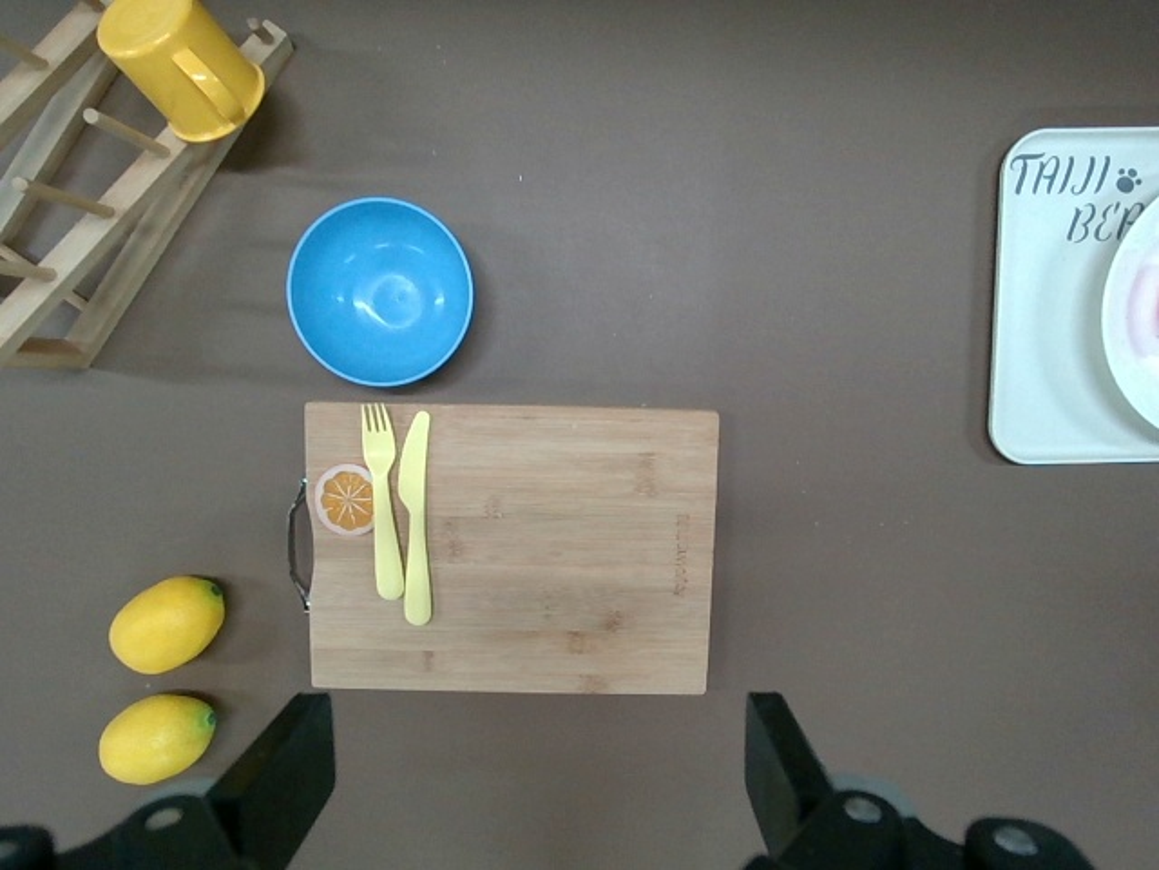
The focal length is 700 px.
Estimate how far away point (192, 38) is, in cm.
43.2
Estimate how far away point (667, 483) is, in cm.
56.7
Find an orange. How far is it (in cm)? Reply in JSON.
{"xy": [344, 493], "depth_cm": 56.1}
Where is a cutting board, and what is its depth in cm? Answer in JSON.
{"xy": [573, 515], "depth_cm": 56.9}
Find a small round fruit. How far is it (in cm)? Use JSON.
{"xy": [163, 629], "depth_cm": 53.3}
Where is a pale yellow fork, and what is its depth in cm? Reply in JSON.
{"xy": [381, 452], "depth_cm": 55.5}
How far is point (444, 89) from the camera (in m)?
0.543
